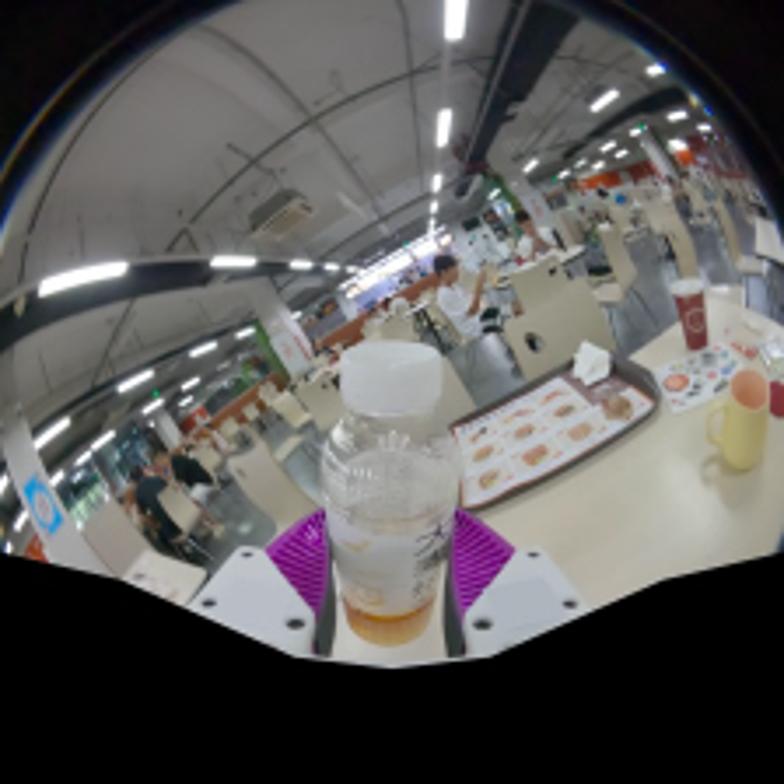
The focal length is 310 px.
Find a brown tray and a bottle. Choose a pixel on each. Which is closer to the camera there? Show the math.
Brown tray: at (631, 372), depth ≈ 42.5 cm
Bottle: at (390, 474), depth ≈ 9.4 cm
Comparison: 9.4 < 42.5
Closer: bottle
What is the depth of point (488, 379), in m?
2.98
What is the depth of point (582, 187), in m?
5.08
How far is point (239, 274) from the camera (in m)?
4.87
